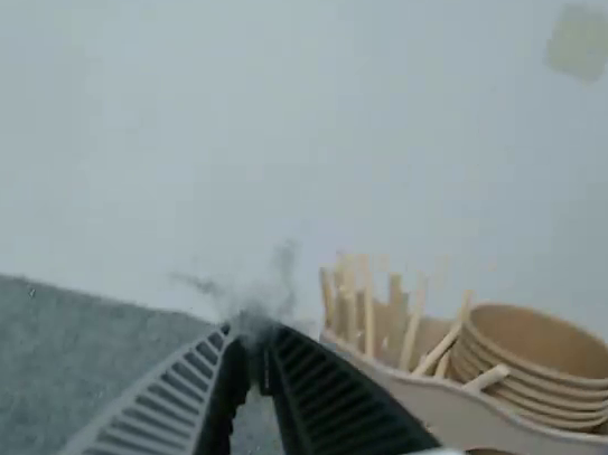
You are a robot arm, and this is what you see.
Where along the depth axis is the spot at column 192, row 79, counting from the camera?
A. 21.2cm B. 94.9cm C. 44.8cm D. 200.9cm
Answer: C
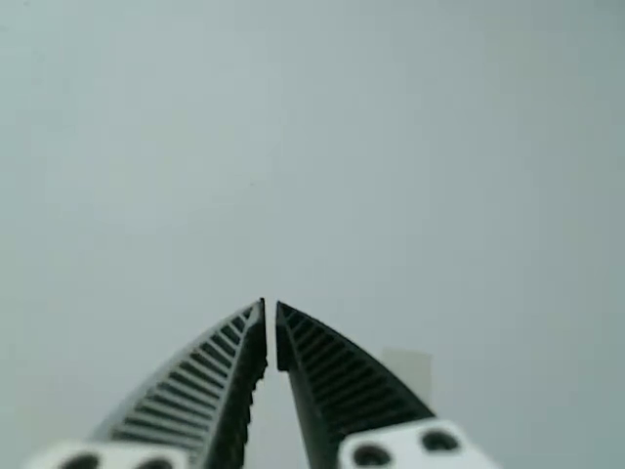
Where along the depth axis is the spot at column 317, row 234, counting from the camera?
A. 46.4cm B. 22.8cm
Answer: A
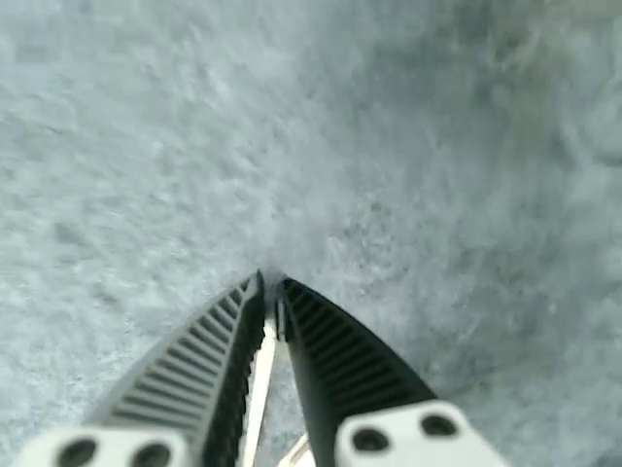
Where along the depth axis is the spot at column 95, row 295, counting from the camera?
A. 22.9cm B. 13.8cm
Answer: A
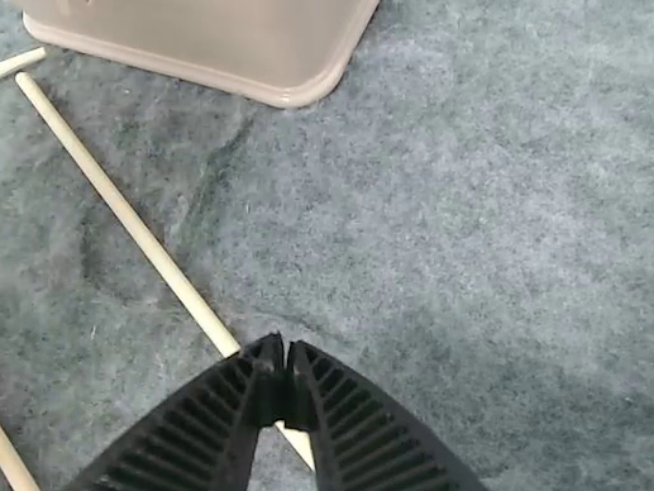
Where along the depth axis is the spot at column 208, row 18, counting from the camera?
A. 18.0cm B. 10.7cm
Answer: A
